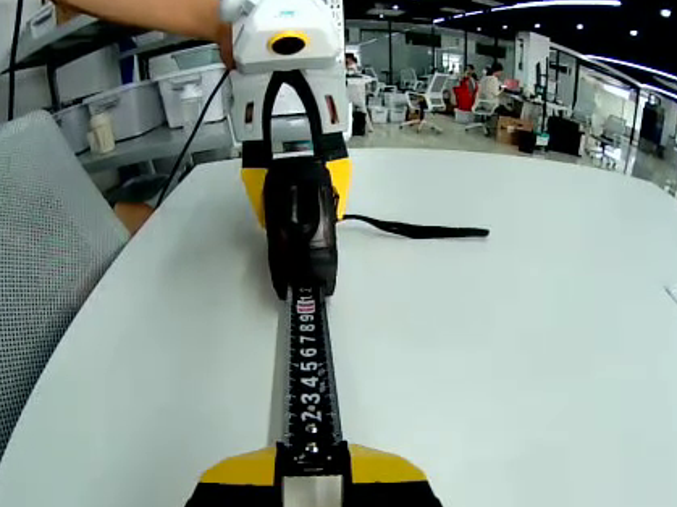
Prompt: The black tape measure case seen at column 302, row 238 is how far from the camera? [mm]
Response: 205 millimeters

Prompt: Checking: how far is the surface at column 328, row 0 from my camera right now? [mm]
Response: 802 millimeters

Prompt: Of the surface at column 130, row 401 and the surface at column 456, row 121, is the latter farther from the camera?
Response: yes

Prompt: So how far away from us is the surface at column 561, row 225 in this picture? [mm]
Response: 351 millimeters

